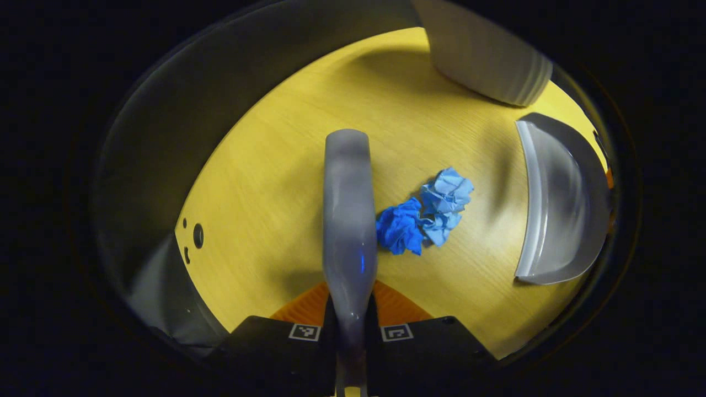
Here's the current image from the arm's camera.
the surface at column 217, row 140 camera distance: 250 mm
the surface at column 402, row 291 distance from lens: 135 mm
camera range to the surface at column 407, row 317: 80 mm
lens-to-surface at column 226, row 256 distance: 196 mm
